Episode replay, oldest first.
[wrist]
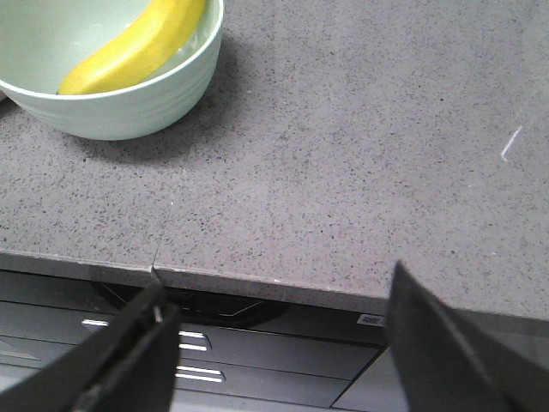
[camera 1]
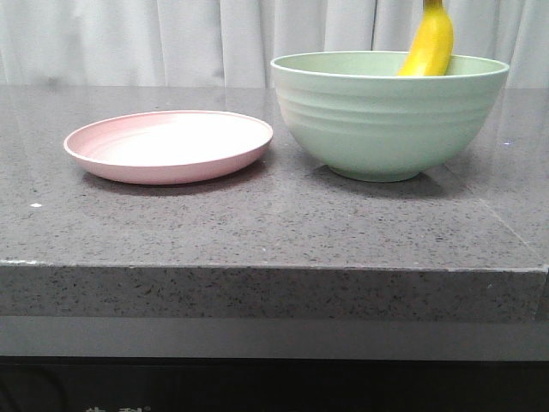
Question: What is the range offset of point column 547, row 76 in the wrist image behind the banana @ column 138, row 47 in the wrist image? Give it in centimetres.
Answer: around 8.5 cm

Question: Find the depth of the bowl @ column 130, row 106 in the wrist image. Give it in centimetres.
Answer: around 30.1 cm

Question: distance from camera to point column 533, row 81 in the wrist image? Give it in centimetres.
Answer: around 43.7 cm

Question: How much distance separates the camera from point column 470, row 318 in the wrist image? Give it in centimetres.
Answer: around 31.3 cm

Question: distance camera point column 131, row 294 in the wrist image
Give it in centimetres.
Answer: around 38.6 cm

